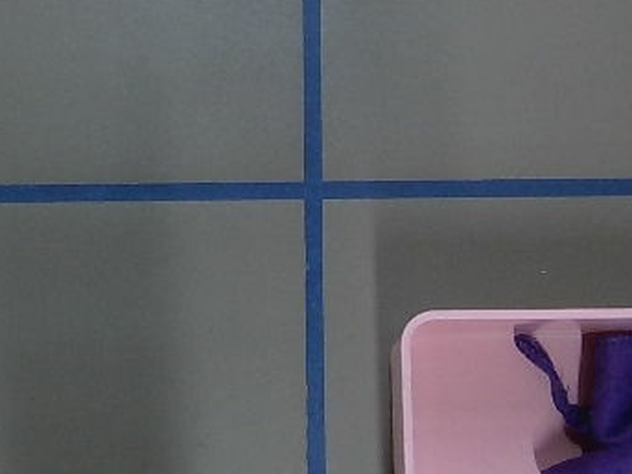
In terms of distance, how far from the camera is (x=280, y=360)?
0.460 metres

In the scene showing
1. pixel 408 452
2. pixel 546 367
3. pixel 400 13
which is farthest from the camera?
pixel 400 13

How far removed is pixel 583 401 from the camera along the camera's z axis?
0.461 meters

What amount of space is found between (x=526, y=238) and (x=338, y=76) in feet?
0.451

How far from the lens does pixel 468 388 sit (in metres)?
0.460

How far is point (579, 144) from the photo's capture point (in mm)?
481

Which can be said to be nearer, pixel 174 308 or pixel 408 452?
pixel 408 452

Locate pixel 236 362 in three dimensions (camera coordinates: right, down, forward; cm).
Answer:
(-4.3, 6.8, 45.9)

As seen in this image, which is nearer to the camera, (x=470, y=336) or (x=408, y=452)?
(x=408, y=452)

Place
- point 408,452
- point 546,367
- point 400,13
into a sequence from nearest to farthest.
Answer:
1. point 408,452
2. point 546,367
3. point 400,13

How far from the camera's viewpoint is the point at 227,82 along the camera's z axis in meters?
0.478

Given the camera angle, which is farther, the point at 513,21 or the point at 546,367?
the point at 513,21

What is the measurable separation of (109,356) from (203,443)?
6.9cm

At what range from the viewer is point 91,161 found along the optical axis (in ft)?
1.539

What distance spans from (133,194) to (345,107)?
12.7 centimetres

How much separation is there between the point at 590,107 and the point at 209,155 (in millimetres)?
214

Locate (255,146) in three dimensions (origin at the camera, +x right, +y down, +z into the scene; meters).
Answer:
(-0.034, -0.050, 0.474)

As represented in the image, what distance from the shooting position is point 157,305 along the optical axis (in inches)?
18.14

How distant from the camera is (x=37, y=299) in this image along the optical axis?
1.504 feet

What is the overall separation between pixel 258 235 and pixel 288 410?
0.096m

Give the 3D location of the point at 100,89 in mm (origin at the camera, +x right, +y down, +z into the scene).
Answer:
(-121, -83, 474)

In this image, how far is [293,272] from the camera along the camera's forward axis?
46.6 centimetres

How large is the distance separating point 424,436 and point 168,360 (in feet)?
0.469
